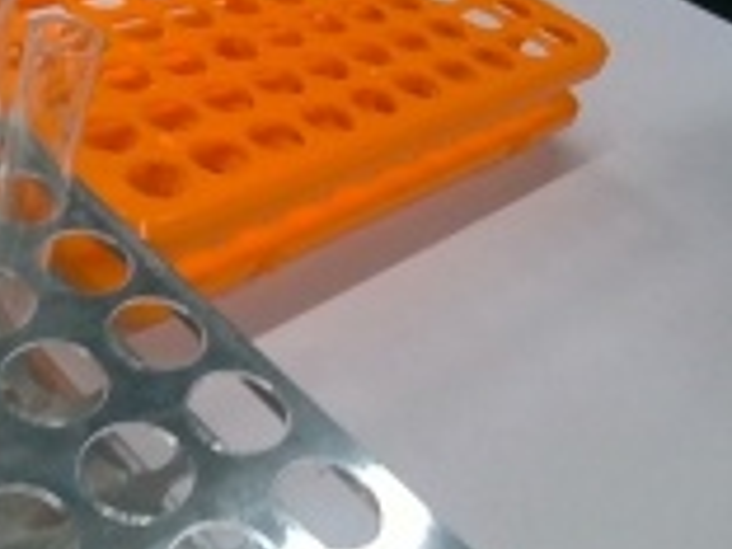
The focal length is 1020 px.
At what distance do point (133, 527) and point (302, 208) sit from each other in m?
0.167

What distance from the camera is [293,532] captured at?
168mm

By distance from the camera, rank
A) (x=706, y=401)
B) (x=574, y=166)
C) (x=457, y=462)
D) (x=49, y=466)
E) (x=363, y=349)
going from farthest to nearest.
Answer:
(x=574, y=166), (x=706, y=401), (x=363, y=349), (x=457, y=462), (x=49, y=466)

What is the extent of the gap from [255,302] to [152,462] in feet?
0.485

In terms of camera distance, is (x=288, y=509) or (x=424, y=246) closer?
(x=288, y=509)

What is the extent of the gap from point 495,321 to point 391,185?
0.056 m

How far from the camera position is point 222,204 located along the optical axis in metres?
0.272

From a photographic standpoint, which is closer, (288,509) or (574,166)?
(288,509)

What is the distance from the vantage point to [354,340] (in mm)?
316

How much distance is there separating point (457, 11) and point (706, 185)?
0.439ft

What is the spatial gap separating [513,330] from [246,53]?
0.127 m

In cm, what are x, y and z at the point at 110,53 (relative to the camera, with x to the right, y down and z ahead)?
(-8.0, -6.9, 30.7)

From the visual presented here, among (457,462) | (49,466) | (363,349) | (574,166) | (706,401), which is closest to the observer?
(49,466)

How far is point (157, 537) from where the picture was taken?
0.159 meters

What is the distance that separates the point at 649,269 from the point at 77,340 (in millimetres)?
257

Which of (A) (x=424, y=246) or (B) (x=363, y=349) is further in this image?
(A) (x=424, y=246)

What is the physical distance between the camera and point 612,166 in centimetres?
43.9

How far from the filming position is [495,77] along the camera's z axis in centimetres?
36.5

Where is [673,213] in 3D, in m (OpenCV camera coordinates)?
(0.121, -0.025, 0.423)

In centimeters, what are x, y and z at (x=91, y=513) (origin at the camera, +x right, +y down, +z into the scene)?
(-4.3, 3.7, 15.8)

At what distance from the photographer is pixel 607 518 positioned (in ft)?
0.953

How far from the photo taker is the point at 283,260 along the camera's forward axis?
316 mm

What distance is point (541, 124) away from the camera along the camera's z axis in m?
0.405
